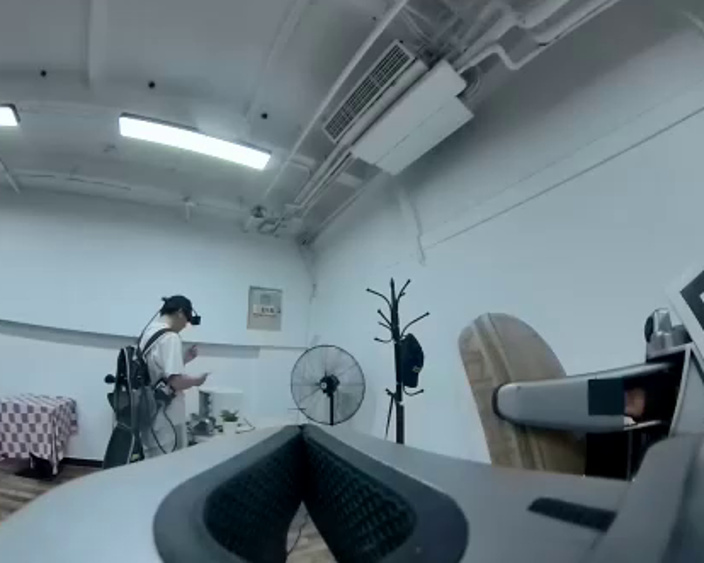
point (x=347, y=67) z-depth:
1.588 m
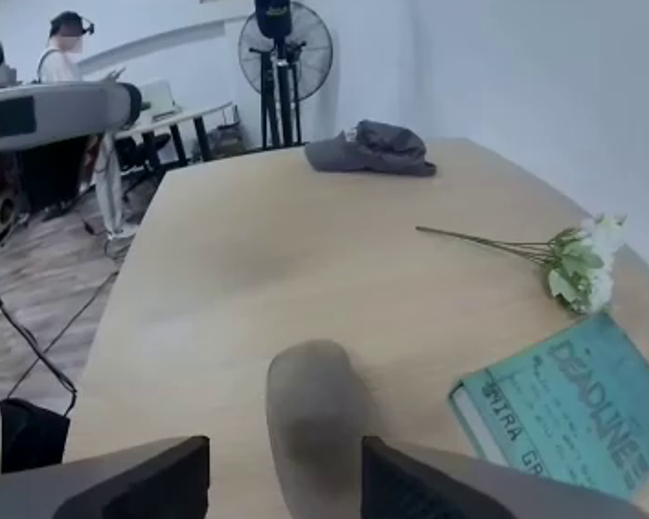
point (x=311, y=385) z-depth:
0.212 m
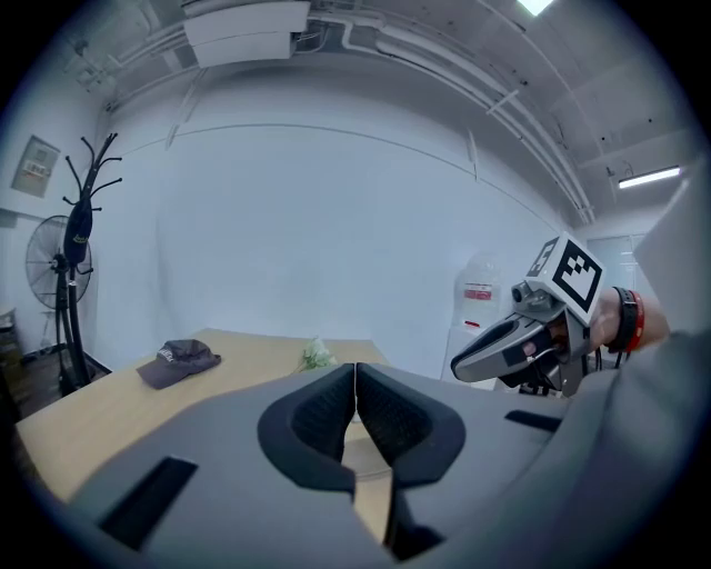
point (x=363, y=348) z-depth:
0.925 m
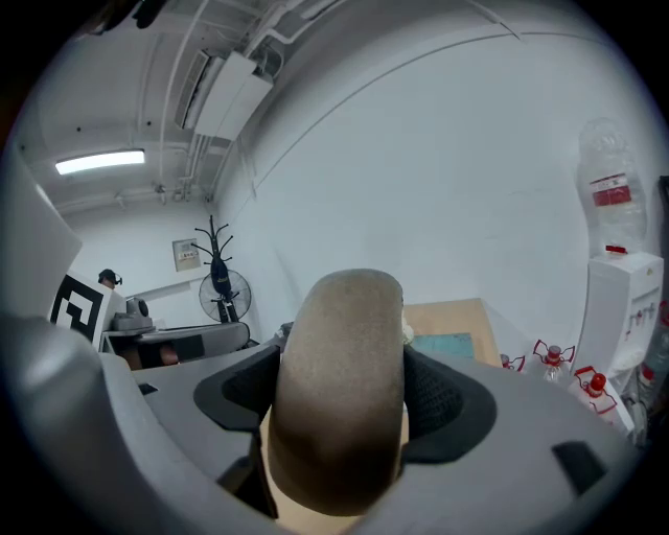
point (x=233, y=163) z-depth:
2.068 m
